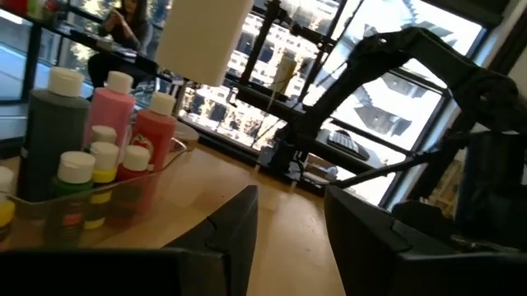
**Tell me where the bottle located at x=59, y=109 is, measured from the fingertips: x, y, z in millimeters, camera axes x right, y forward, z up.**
(-211, 147, 59)

